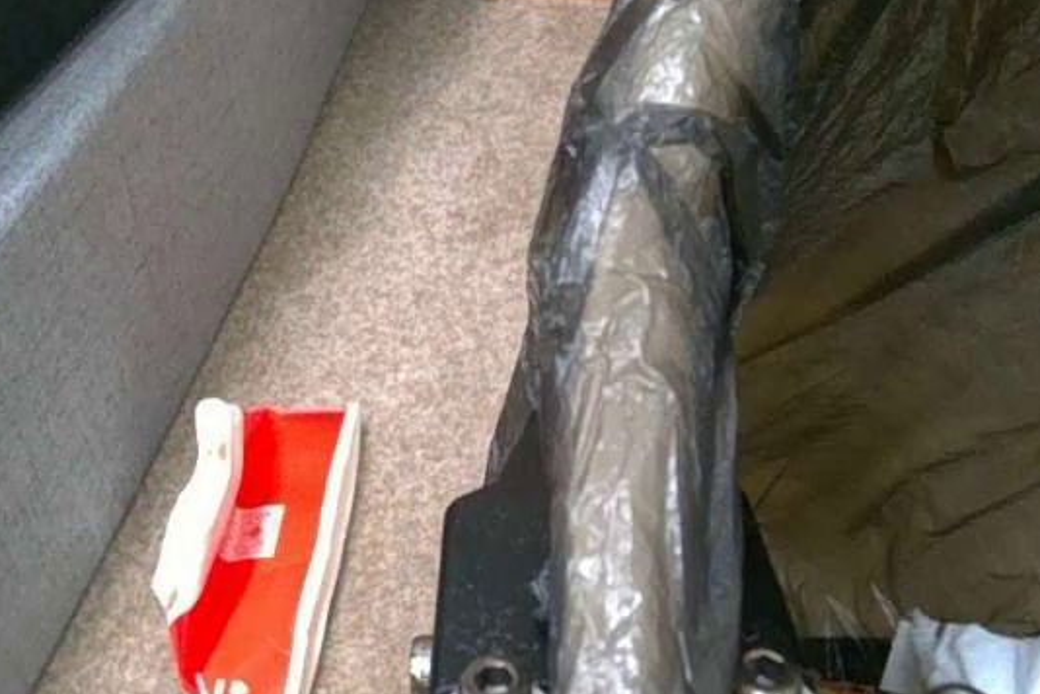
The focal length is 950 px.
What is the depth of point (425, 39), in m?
0.820
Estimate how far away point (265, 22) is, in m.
0.669
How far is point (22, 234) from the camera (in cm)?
48.7
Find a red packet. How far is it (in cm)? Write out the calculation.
Location: (246, 579)
Edges: (166, 534), (337, 573)
Apparent size = √((337 - 166)² + (573 - 534)²) = 175 px
Physical size ≈ 9.8 cm
Depth = focal length × physical size / apparent size = 950 × 9.8 / 175 = 53.2 cm
